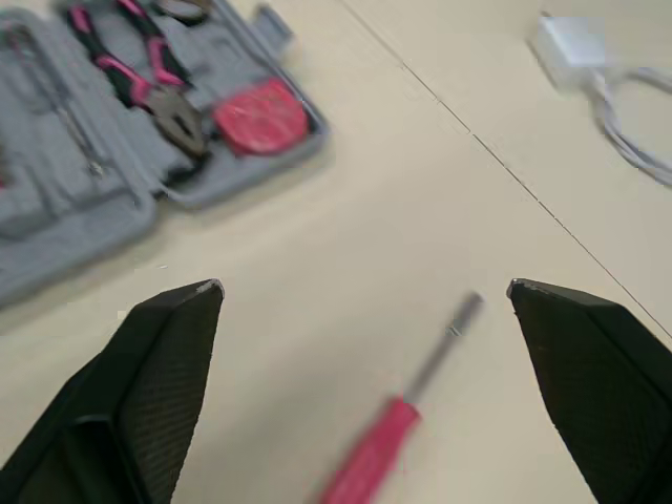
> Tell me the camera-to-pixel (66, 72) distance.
Approximately 26.4cm.
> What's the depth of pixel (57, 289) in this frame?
Around 21.9cm.
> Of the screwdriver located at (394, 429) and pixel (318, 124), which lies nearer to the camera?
Pretty sure it's the screwdriver located at (394, 429).
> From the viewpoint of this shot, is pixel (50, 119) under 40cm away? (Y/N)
Y
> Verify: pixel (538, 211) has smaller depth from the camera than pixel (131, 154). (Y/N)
N
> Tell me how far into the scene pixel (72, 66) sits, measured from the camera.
Close to 26.7cm.
